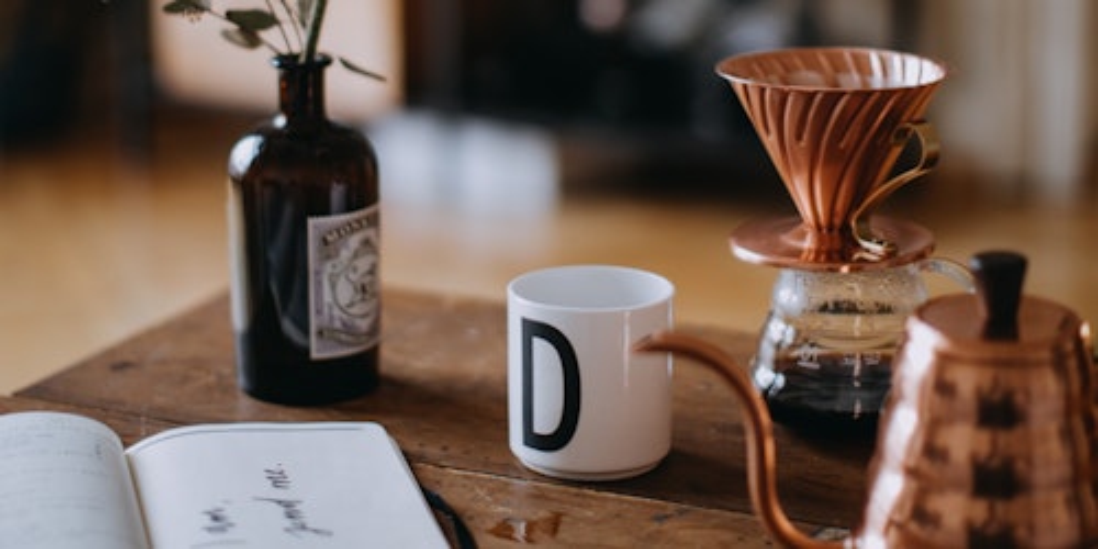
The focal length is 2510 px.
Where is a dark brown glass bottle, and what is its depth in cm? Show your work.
Position in the image: (304, 251)
Opposite edges: (295, 58), (308, 400)
Size in pixels = √((308 - 295)² + (400 - 58)²) = 342 px
Actual size ≈ 17.9 cm
Depth = focal length · actual size / size in pixels = 2510 · 17.9 / 342 = 131.4 cm
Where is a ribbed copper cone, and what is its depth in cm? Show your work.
Position in the image: (833, 126)
Opposite edges: (822, 49), (848, 244)
Size in pixels = √((848 - 822)² + (244 - 49)²) = 197 px
Actual size ≈ 9.6 cm
Depth = focal length · actual size / size in pixels = 2510 · 9.6 / 197 = 122.3 cm
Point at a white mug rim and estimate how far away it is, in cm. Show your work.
Position in the image: (561, 273)
Opposite edges: (508, 288), (673, 288)
Size in pixels = 673 - 508 = 165 px
Actual size ≈ 8.4 cm
Depth = focal length · actual size / size in pixels = 2510 · 8.4 / 165 = 127.8 cm
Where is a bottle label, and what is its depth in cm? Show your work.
Position in the image: (343, 284)
Opposite edges: (341, 354), (348, 214)
Size in pixels = √((348 - 341)² + (354 - 214)²) = 140 px
Actual size ≈ 7.4 cm
Depth = focal length · actual size / size in pixels = 2510 · 7.4 / 140 = 132.7 cm
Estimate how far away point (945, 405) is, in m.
1.04
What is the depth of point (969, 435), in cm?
104.0
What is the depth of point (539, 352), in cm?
121.6
